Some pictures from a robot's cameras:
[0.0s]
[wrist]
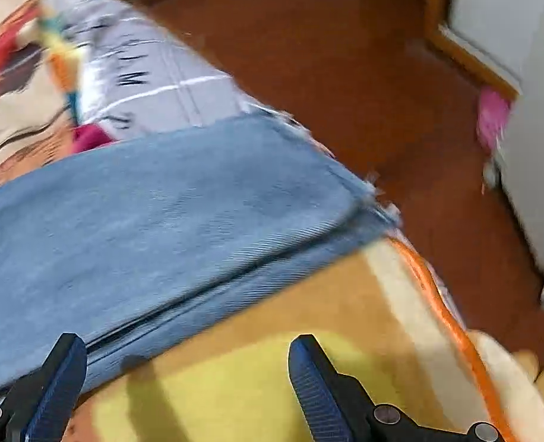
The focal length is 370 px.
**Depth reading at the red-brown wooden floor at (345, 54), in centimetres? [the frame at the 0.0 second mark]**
107.5

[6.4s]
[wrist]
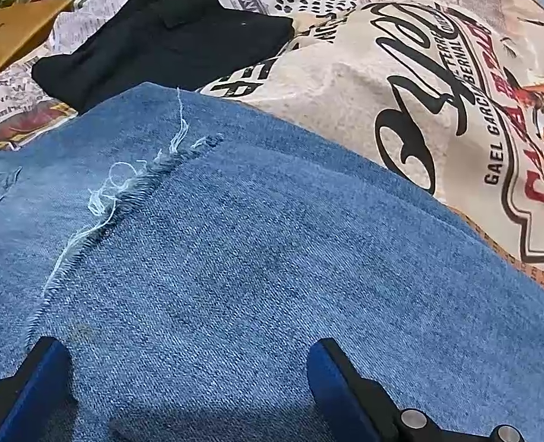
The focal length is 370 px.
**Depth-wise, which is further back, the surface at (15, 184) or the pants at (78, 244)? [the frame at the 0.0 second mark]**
surface at (15, 184)

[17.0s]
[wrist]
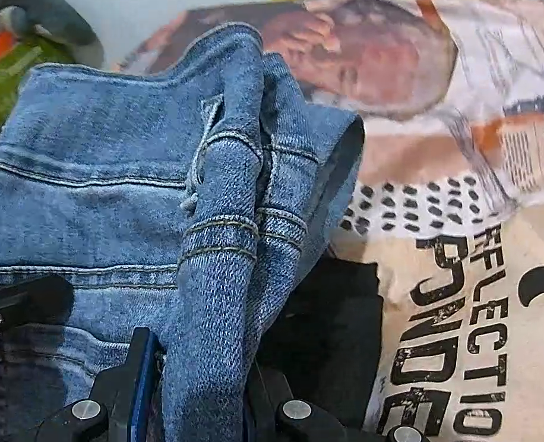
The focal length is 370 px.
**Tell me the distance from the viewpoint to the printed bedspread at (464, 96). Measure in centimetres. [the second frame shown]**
25.1

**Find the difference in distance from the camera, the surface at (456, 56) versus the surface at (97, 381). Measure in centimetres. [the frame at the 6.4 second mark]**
18.2

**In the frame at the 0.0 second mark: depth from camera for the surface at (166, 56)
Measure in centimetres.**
33.5

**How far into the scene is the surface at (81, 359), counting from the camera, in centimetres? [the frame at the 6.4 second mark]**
9.8

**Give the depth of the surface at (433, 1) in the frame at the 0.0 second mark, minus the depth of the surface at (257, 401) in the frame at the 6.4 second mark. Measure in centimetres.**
80.1

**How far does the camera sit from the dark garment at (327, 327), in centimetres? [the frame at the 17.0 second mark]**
21.3

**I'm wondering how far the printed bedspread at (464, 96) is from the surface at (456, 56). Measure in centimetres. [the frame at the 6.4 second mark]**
5.6

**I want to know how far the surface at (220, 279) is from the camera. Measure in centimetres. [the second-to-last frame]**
12.4

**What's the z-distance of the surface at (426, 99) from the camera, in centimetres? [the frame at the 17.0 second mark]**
28.7

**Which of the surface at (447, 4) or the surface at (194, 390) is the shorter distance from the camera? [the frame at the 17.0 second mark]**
surface at (194, 390)

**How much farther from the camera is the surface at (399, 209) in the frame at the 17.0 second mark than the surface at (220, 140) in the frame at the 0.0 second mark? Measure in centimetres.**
6.6

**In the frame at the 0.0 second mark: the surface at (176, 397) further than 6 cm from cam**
Yes

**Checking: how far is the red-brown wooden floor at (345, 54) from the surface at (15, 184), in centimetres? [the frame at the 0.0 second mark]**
109.2

